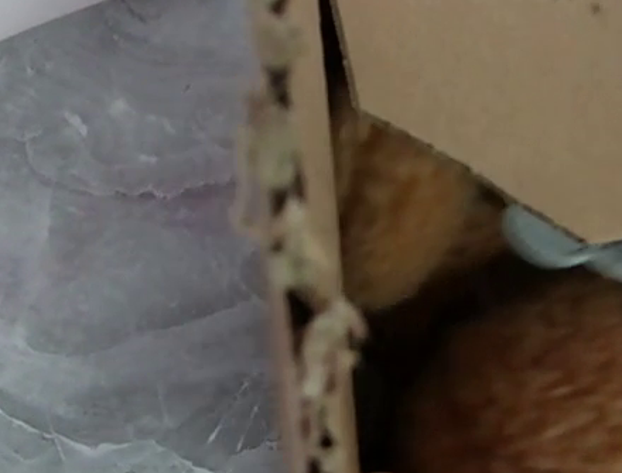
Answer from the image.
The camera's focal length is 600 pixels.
(1) Depth estimate for point (x=96, y=57), please.
[1] 197 mm [2] 380 mm [3] 732 mm
Solution: 2
(2) Camera-to-point (x=470, y=20) range?
[1] 107 mm [2] 191 mm
Solution: 1
(3) Report the depth value at point (x=402, y=19).
[1] 431 mm [2] 213 mm [3] 105 mm
Solution: 3
(4) Say the depth of point (x=157, y=432).
[1] 304 mm [2] 166 mm
Solution: 1
(5) I'd like the distance from the camera to point (x=530, y=205).
[1] 99 mm [2] 277 mm [3] 166 mm
Solution: 1
(6) distance camera point (x=118, y=243)
[1] 582 mm [2] 197 mm [3] 338 mm
Solution: 3
(7) Guess how far point (x=426, y=4) is from the lens.
[1] 106 mm [2] 215 mm [3] 26 mm [4] 53 mm
Solution: 1
